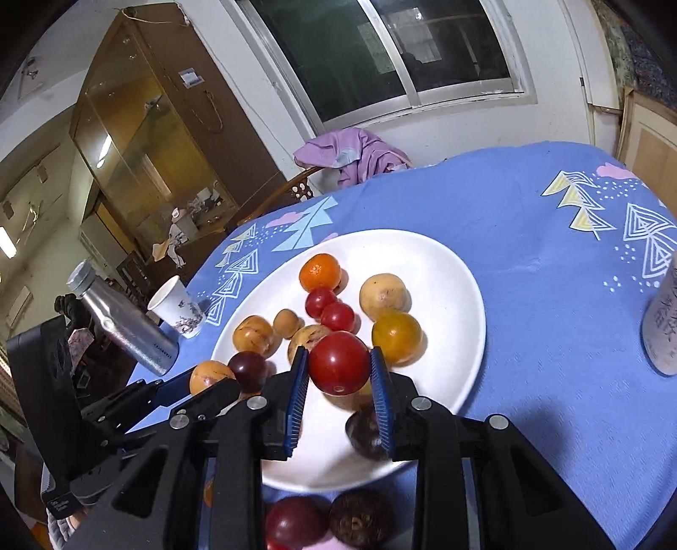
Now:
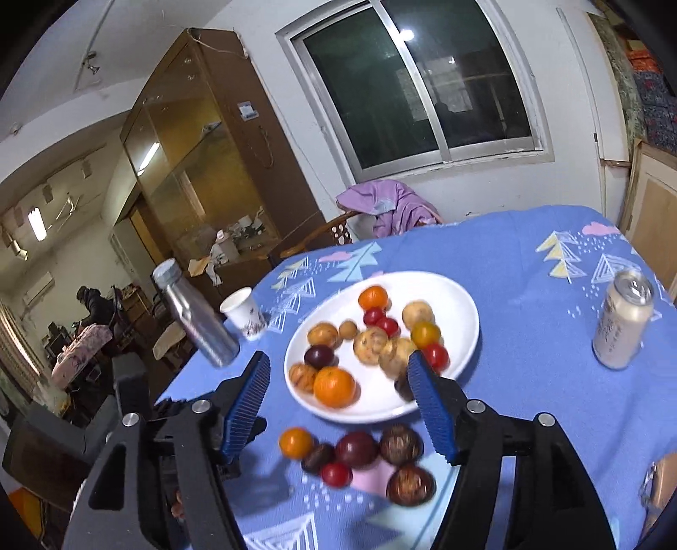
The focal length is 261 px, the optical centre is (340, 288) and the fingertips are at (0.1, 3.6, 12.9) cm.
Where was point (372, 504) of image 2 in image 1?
out of view
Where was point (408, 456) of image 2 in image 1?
[370, 542]
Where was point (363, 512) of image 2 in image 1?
out of view
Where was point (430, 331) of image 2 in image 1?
[403, 331]
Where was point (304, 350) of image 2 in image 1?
[228, 359]
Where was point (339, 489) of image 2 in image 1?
out of view
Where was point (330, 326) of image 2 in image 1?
[261, 321]
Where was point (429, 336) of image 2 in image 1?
[402, 339]
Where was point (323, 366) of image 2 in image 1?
[251, 384]
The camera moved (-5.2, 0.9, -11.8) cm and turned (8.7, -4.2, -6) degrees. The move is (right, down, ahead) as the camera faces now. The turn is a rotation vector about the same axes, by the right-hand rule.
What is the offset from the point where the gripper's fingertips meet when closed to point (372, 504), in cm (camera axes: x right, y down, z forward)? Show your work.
Same point in image 1: out of view, so can't triangulate
Depth ≈ 17.5 cm
Right of the camera ≈ 2.9 cm
Down from the camera ≈ 19.7 cm
From the fingertips = (right, down, depth) − fingertips = (2.9, 19.7, 17.5) − (0.1, 3.6, 12.9) = (2.8, 16.1, 4.6) cm
Is that point where the fingertips would close? no
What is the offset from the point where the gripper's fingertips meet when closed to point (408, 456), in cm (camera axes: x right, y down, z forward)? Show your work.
Same point in image 1: (370, 542)
Lens distortion: too large to triangulate
Depth ≈ 19.1 cm
Right of the camera ≈ 6.0 cm
Down from the camera ≈ 14.9 cm
From the fingertips = (right, down, depth) − fingertips = (6.0, 14.9, 19.1) − (0.1, 3.6, 12.9) = (5.9, 11.3, 6.2) cm
Is that point where the fingertips would close? no
